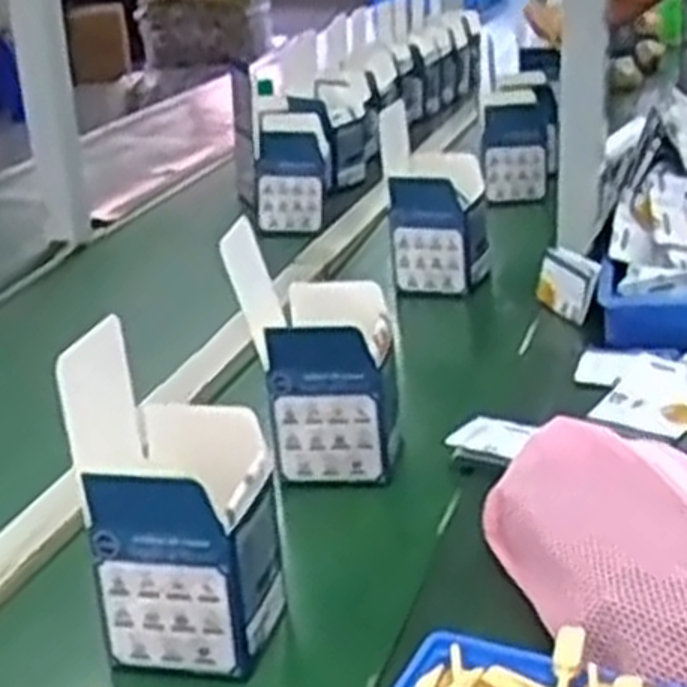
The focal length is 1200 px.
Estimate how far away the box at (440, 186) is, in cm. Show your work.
Opposite edges: (401, 100), (422, 294)
Actual span ≈ 19.5 cm
Span in the image = √((422 - 401)² + (294 - 100)²) = 195 px
Depth = focal length × actual span / span in the image = 1200 × 19.5 / 195 = 120.0 cm
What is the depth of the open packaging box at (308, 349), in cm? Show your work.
Opposite edges: (245, 216), (319, 484)
Actual span ≈ 19.8 cm
Span in the image = √((319 - 245)² + (484 - 216)²) = 278 px
Depth = focal length × actual span / span in the image = 1200 × 19.8 / 278 = 85.5 cm
